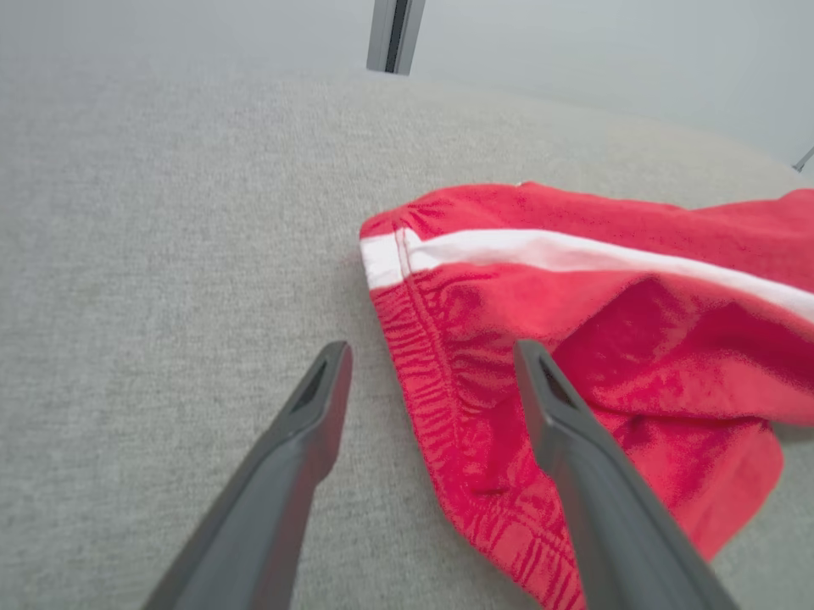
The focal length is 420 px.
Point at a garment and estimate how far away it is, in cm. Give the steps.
Position in the image: (621, 339)
Edges: (595, 196), (728, 540)
Apparent span = sqrt((728 - 595)**2 + (540 - 196)**2) = 369 px
Actual span ~ 13.9 cm
Depth = focal length * actual span / apparent span = 420 * 13.9 / 369 = 15.8 cm
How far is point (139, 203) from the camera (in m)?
0.18
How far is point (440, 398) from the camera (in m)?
0.14
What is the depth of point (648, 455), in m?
0.16
